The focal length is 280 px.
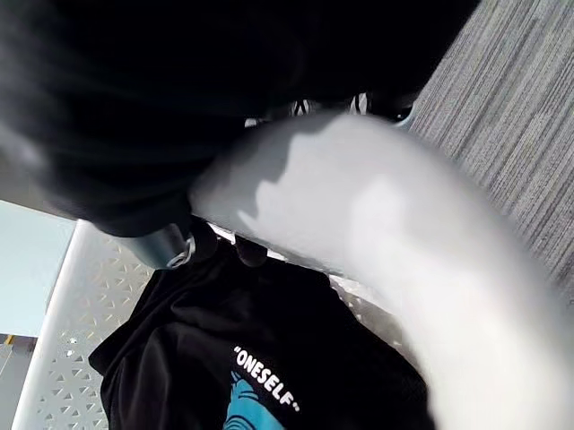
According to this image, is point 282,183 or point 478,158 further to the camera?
point 478,158

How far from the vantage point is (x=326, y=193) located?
0.07 m

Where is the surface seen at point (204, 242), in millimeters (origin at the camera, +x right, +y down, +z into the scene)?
(-25, 5, 102)

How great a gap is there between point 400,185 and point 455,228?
0.049 ft

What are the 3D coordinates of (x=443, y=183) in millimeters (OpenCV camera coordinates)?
(39, -10, 65)

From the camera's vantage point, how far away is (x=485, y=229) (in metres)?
0.06

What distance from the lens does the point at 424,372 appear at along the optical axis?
0.258 ft

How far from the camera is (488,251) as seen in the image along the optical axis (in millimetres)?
62

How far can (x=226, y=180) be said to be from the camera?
3.01 inches

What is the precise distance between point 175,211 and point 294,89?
4.4 centimetres

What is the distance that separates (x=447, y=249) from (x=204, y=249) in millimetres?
77

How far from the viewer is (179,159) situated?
6.2 cm

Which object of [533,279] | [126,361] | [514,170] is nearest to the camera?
[533,279]

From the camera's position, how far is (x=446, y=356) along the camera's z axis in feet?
0.23

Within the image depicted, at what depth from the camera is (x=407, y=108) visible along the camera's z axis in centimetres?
9.3

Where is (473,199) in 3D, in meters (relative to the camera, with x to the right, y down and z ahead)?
(0.046, -0.007, 0.066)

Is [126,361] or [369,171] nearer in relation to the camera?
[369,171]

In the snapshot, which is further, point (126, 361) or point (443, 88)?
point (443, 88)

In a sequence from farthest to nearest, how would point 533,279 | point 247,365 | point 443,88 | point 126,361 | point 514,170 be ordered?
point 443,88 → point 514,170 → point 126,361 → point 247,365 → point 533,279

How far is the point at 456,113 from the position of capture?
701 mm

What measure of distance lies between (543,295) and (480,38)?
936 mm

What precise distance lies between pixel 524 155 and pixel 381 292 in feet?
2.31
